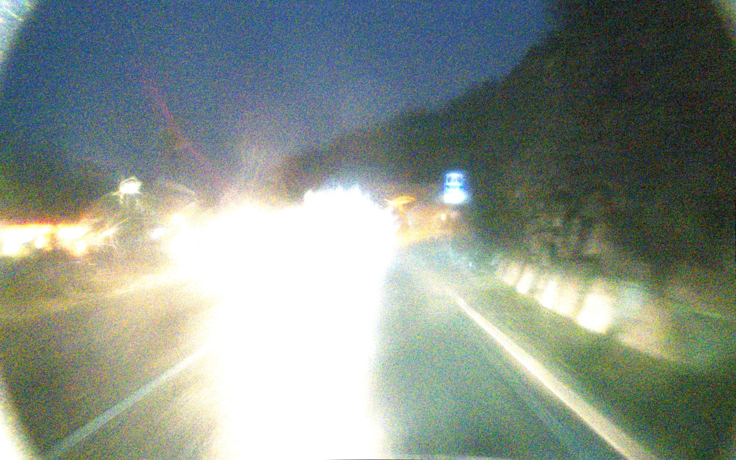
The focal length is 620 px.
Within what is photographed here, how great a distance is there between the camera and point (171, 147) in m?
21.6

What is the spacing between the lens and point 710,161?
6.73 m

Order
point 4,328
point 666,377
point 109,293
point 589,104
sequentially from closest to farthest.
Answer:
1. point 666,377
2. point 4,328
3. point 109,293
4. point 589,104

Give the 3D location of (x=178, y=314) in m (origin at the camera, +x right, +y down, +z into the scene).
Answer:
(-3.35, 1.44, 10.60)

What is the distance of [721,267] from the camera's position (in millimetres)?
6175

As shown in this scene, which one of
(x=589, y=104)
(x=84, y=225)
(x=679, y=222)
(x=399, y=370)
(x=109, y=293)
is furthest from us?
(x=84, y=225)

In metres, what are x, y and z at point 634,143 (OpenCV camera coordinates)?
(3.98, -1.20, 9.46)

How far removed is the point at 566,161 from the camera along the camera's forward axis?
13178 mm

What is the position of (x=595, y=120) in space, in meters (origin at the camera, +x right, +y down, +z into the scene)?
(4.17, -1.89, 11.63)

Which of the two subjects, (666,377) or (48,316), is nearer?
(666,377)

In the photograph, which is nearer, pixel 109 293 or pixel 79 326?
pixel 79 326

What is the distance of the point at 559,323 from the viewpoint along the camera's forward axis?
9140mm

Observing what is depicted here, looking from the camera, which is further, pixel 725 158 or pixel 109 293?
pixel 109 293

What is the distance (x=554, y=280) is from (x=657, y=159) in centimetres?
373

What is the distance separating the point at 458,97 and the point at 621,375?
797 inches

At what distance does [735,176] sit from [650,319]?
181 centimetres

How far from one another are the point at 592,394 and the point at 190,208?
1710cm

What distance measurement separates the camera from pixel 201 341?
805 cm

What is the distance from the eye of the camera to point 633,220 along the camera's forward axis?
28.2 ft

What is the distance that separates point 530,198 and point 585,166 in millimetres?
4027

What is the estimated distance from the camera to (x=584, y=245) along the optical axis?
10725 millimetres

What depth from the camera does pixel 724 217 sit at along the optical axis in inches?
247

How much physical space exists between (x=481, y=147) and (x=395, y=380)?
19.9m
